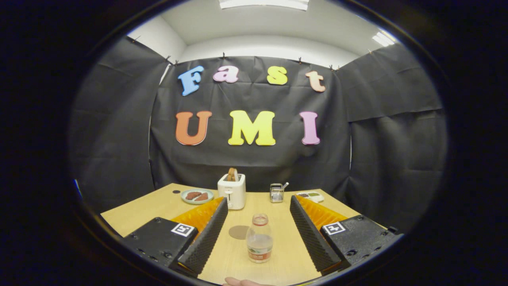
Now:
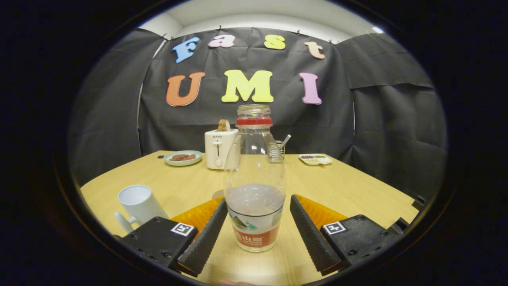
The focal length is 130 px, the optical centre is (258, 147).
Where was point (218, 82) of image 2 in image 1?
[224, 123]
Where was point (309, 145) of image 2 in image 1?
[308, 180]
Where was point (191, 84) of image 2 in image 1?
[199, 123]
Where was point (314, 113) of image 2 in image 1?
[313, 152]
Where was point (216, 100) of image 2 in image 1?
[223, 142]
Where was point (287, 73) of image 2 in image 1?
[289, 113]
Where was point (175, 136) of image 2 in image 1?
[186, 172]
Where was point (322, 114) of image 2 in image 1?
[320, 151]
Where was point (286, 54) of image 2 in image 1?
[288, 90]
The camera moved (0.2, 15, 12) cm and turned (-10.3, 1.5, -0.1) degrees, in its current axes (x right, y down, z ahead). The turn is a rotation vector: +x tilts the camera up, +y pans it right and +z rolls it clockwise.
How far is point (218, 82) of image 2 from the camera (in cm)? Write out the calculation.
Match in image 1: (224, 123)
Lens distortion: too large to triangulate
Depth by eye: about 77.2 cm
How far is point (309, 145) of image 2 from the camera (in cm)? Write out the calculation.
Match in image 1: (308, 180)
Lens distortion: too large to triangulate
Depth by eye: about 88.0 cm
